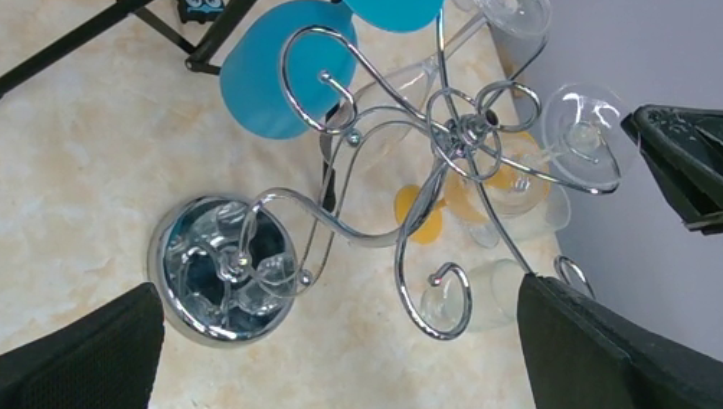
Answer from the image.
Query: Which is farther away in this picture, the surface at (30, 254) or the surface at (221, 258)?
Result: The surface at (221, 258) is further away.
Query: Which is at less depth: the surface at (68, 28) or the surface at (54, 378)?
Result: The surface at (54, 378), by the look of it.
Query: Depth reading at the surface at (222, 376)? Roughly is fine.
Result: I'd say 556 millimeters.
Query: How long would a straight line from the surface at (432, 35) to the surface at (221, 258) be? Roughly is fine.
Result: Somewhere around 499 millimeters.
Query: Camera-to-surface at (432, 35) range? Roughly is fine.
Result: Its depth is about 901 millimeters.
